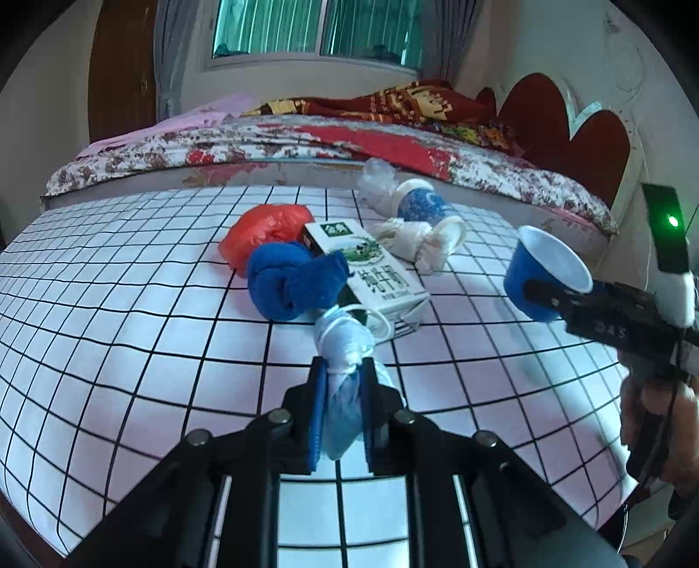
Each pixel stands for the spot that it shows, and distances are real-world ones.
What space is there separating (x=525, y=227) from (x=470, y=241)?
0.468 ft

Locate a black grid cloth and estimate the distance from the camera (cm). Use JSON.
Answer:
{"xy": [130, 328], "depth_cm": 17.1}

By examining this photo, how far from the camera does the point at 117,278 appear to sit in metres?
0.21

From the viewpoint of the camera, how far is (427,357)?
0.18 m

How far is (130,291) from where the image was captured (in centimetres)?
20.2

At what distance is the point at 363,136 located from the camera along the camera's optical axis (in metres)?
0.49

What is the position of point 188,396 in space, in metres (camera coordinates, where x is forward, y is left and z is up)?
(0.142, 0.097, -0.062)

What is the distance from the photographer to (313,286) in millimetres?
152

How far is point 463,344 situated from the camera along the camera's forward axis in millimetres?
196

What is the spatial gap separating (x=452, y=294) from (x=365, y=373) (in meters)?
0.18

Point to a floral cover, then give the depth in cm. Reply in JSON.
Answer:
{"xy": [305, 144], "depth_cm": 45.0}

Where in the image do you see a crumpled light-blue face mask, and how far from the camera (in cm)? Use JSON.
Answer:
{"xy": [344, 349], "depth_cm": 11.0}

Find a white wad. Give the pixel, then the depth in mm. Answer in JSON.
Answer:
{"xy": [419, 240], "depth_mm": 255}

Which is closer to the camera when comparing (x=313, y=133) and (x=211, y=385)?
(x=211, y=385)

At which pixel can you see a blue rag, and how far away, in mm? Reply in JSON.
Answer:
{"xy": [297, 284], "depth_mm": 157}

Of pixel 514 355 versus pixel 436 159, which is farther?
pixel 436 159

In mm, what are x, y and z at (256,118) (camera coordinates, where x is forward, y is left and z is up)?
(844, 335, 709)

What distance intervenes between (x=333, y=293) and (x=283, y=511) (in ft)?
0.41

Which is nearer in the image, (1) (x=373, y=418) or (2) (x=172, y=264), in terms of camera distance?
(1) (x=373, y=418)

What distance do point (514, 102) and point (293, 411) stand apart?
1806mm

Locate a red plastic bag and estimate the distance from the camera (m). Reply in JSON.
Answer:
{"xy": [266, 231], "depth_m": 0.214}

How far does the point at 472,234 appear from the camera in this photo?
0.36 metres

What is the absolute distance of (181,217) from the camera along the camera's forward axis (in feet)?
1.05
